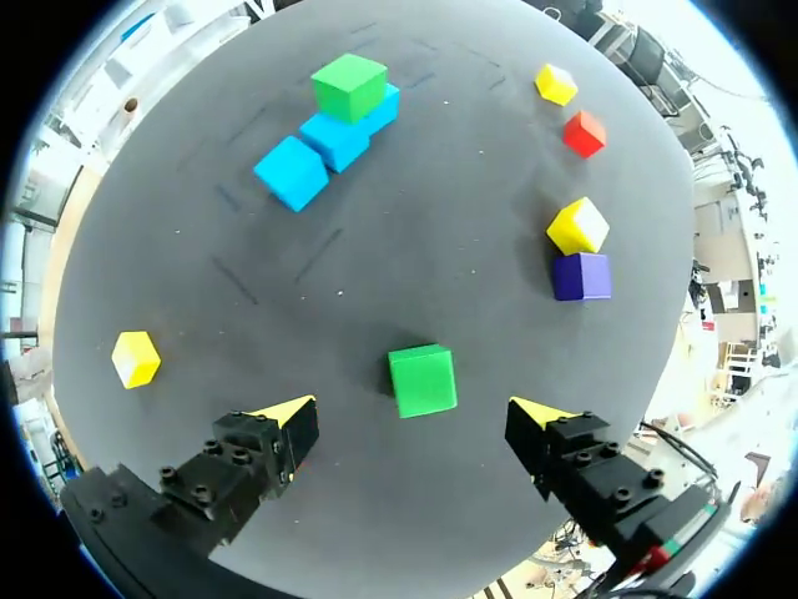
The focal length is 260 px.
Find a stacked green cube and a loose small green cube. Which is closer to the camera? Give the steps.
Stacked green cube: pixel (347, 85), depth: about 9.3 cm
Loose small green cube: pixel (423, 381), depth: about 12.1 cm
Compare the depths: 9.3 < 12.1
Answer: stacked green cube
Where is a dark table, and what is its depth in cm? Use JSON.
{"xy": [375, 250], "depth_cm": 15.2}
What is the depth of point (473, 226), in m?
0.160
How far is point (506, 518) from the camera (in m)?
0.155
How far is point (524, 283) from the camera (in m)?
0.163
